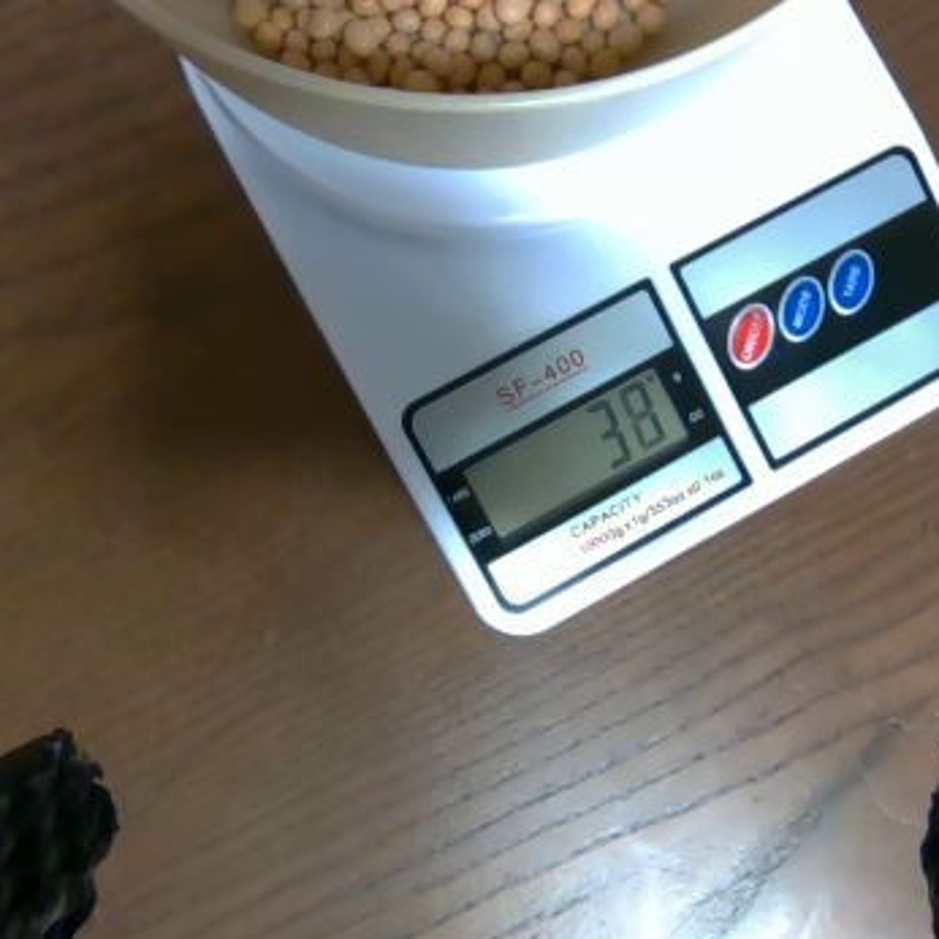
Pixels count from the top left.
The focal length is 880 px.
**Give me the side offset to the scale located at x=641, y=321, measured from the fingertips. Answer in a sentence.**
To be in line with the scale, the fingertips should slide 3cm right.

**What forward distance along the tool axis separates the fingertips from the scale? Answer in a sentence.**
The remaining forward travel before the fingers are even with the scale is 14cm.

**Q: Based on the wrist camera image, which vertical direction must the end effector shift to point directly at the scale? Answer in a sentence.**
For pointing at the scale, the required shift in the wrist image is up.

